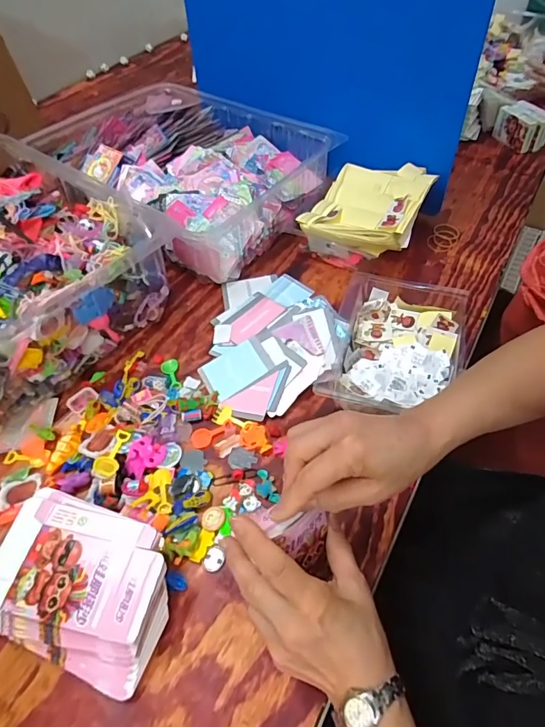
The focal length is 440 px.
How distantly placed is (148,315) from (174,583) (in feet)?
1.118

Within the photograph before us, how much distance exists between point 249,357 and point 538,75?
0.991 meters

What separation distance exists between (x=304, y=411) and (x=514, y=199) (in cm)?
57.2

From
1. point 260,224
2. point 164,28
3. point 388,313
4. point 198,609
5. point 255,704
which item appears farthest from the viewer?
point 164,28

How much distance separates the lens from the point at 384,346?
1.881 ft

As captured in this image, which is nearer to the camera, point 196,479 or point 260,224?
point 196,479

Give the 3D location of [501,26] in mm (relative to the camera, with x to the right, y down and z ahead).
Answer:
(680, -1007, 1141)

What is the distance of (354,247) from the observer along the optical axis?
63.3 centimetres

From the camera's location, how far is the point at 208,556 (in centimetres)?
47.5

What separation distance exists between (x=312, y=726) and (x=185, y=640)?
0.127m

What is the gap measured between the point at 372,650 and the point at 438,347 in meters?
0.336

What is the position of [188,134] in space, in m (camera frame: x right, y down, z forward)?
(-0.147, -0.411, 0.765)

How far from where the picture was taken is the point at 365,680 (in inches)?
13.11

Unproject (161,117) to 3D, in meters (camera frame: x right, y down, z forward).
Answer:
(-0.206, -0.466, 0.808)

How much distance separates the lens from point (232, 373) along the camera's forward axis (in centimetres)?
58.7

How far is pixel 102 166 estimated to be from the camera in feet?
2.462

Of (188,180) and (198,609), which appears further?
(188,180)

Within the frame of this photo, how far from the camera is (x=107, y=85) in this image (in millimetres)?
1175

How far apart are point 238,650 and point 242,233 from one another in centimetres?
49.9

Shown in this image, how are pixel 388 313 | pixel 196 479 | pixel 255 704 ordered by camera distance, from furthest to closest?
pixel 388 313, pixel 196 479, pixel 255 704

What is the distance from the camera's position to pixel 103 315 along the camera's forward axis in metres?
0.569

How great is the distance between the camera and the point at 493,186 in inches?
30.71
